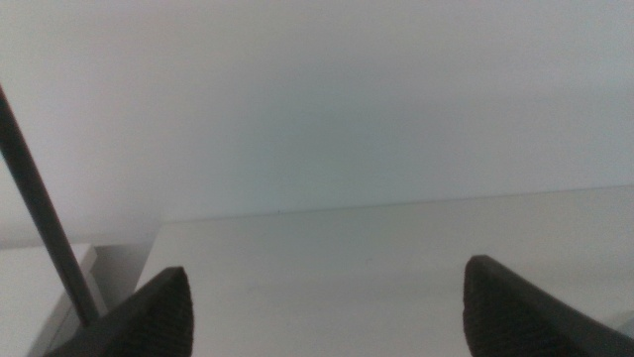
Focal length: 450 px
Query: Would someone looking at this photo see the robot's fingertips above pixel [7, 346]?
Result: yes
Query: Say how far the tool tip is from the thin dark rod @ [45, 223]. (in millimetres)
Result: around 369 millimetres
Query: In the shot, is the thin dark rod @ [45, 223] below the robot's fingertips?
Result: no
